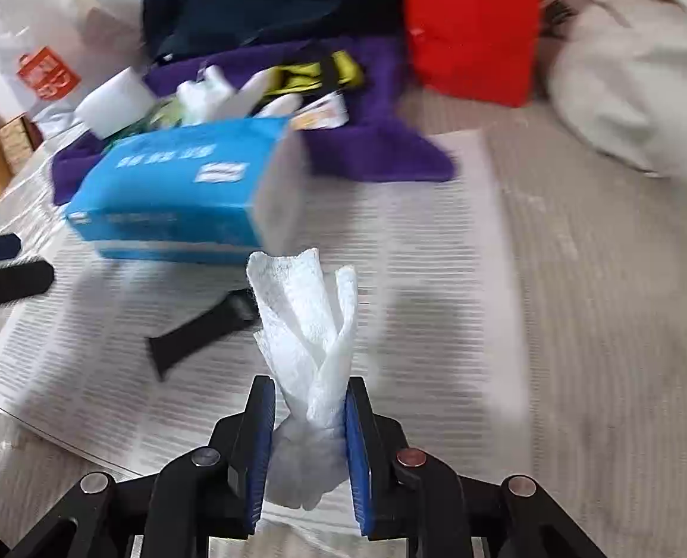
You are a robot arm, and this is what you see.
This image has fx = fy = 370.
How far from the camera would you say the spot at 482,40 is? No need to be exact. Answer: 25 centimeters
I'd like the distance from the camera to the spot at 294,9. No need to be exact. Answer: 38 centimeters
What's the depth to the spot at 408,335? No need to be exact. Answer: 18 centimeters
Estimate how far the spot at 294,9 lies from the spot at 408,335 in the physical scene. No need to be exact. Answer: 44 centimeters
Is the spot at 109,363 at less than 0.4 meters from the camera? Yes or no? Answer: yes
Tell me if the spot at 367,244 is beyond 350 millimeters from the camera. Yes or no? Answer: no
